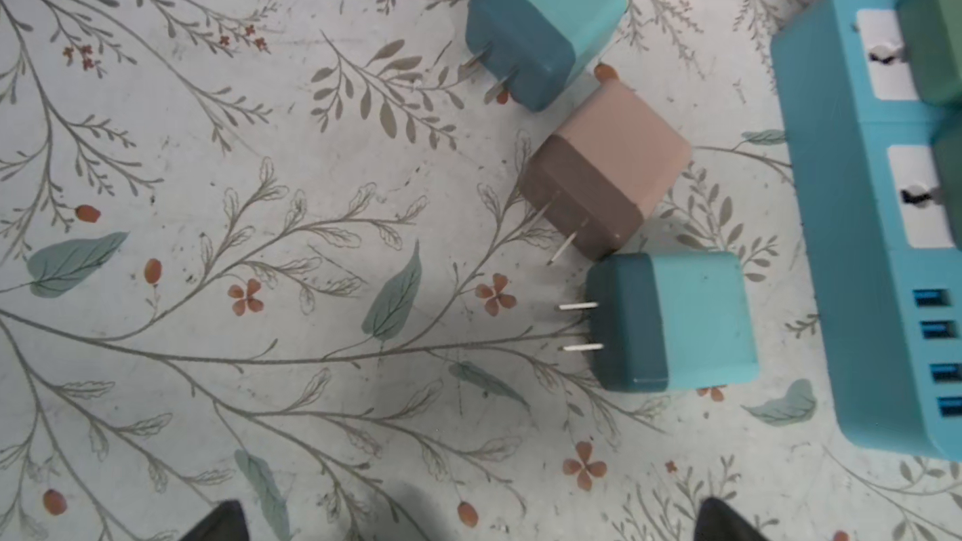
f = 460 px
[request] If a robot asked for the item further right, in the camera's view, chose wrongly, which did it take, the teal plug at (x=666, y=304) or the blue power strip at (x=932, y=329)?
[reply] the teal plug
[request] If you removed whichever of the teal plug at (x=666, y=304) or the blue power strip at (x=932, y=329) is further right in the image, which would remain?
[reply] the teal plug
